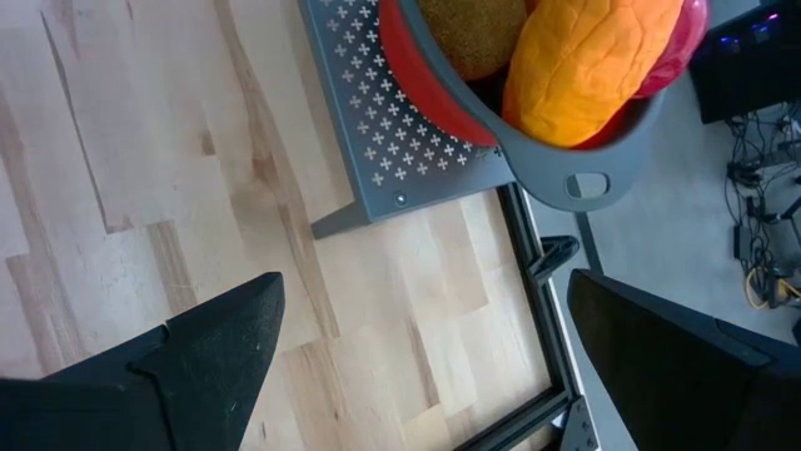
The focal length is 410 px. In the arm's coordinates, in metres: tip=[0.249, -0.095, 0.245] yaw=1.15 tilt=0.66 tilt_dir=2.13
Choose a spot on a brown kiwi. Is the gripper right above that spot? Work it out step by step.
Brown kiwi: pixel (469, 31)
Where the gripper would land: (289, 293)
Offset right in the image ≈ 0.042 m
Offset up in the image ≈ 0.117 m
Image right, in the arm's axes = (cos(yaw), sin(yaw)) = (cos(1.15), sin(1.15)) = (0.408, 0.913)
Image up, in the arm's axes = (-sin(yaw), cos(yaw)) = (-0.913, 0.408)
Move = offset right · image right + offset up · image up = 0.042 · (0.408, 0.913) + 0.117 · (-0.913, 0.408) = (-0.090, 0.086) m
Target = tip + move = (0.249, -0.095) + (-0.090, 0.086) = (0.159, -0.009) m
Length of the move = √((-0.090)² + 0.086²) = 0.124 m
Lined up (within 0.02 m)? 0.124 ≥ 0.02, so no
